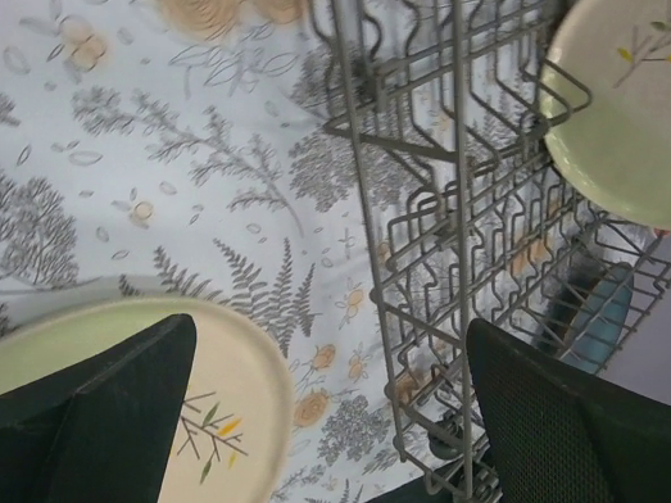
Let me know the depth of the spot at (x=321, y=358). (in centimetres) 32.7 cm
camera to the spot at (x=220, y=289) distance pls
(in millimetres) 255 mm
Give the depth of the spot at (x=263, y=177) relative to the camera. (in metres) 0.250 m
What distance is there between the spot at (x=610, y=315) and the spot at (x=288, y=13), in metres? 0.581 m
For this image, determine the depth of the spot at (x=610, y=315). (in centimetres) 63.6 cm
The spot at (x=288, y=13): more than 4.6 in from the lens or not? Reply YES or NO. YES
